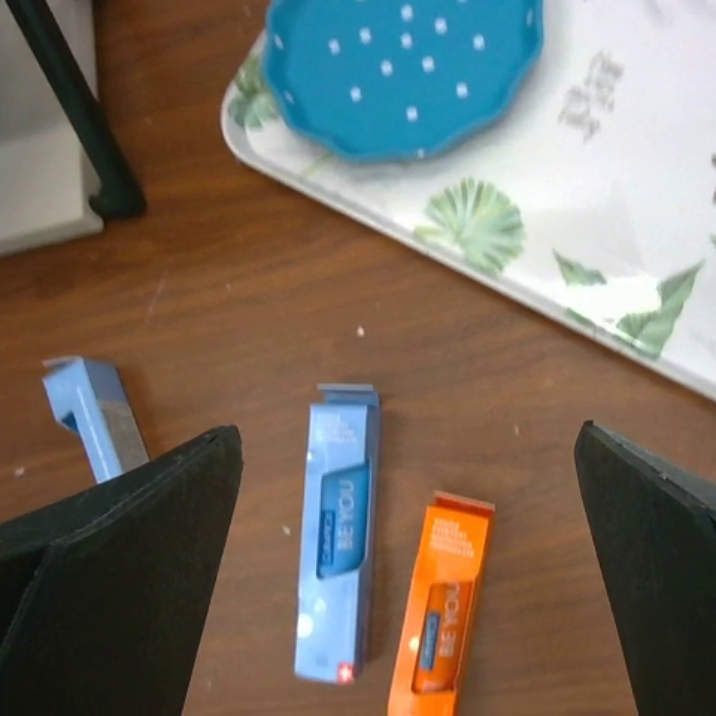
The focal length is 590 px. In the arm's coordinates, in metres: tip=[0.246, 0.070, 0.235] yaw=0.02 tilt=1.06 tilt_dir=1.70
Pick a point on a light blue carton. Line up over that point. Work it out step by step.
Light blue carton: pixel (337, 554)
Spot straight below the gripper: (476, 457)
Error right in the picture ≈ -0.081 m
Error up in the picture ≈ -0.057 m
Picture right, in the arm's axes = (cos(yaw), sin(yaw)) = (cos(0.02), sin(0.02)) = (1.000, 0.020)
Picture up, in the arm's axes = (-sin(yaw), cos(yaw)) = (-0.020, 1.000)
Move = error right × picture right + error up × picture up = -0.081 × (1.000, 0.020) + (-0.057) × (-0.020, 1.000) = (-0.080, -0.059) m
Goal = tip + move = (0.246, 0.070) + (-0.080, -0.059) = (0.166, 0.011) m
Distance to move = √((-0.080)² + (-0.059)²) = 0.099 m
Already lined up (within 0.02 m)? 0.099 ≥ 0.02, so no
